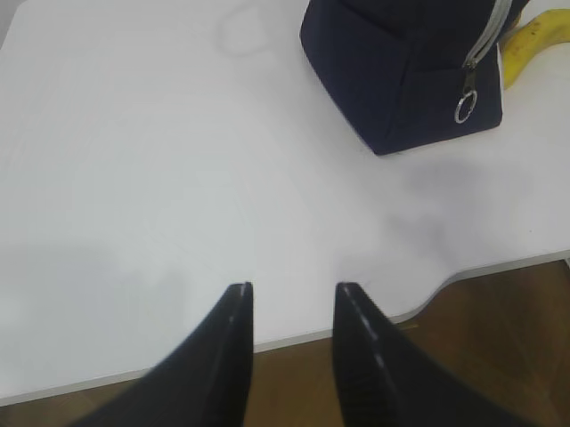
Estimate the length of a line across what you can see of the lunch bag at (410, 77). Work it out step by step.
True size: about 19.3 cm
Endpoints: (319, 77), (500, 77)
Apparent size = 500 - 319 = 181 px
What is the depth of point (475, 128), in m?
0.450
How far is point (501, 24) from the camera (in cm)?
35.7
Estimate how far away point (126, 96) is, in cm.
54.4
